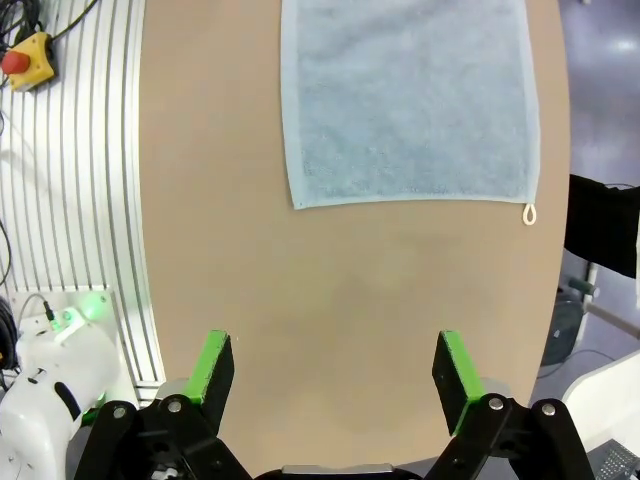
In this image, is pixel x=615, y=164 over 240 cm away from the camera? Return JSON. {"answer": false}
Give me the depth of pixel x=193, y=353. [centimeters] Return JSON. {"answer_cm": 42.9}
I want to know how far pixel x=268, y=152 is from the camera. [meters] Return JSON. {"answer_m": 0.391}
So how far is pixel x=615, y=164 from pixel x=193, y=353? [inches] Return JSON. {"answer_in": 85.6}
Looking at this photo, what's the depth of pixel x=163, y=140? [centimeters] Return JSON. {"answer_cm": 36.8}
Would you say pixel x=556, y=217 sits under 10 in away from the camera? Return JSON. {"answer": false}
